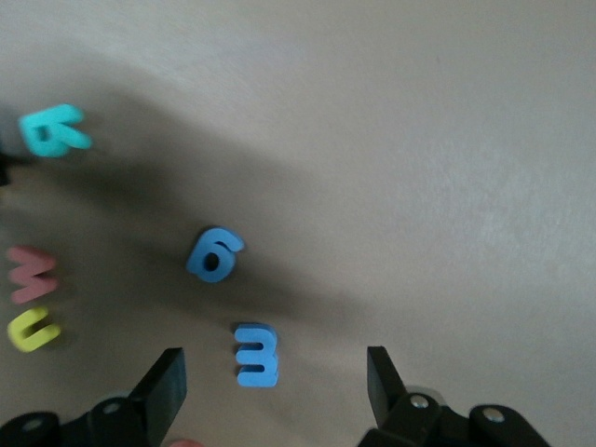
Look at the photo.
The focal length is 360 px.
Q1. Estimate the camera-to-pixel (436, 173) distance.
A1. Roughly 19.6 centimetres from the viewpoint.

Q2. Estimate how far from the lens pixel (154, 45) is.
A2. About 20.5 centimetres.

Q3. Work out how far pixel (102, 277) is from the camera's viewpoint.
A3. 22.3 centimetres.

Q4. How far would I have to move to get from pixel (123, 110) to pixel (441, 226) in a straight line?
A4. Around 19.5 centimetres.

